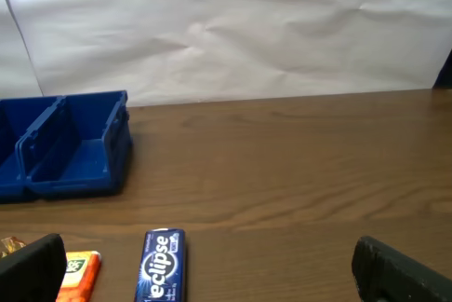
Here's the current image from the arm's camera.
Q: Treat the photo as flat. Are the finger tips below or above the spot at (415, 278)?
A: above
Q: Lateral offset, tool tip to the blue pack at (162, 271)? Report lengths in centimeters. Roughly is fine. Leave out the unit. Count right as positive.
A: -4
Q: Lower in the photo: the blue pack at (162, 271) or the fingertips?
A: the blue pack at (162, 271)
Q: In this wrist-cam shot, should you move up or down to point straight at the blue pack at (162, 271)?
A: down
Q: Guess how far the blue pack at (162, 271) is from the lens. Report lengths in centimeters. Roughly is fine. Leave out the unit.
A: 26
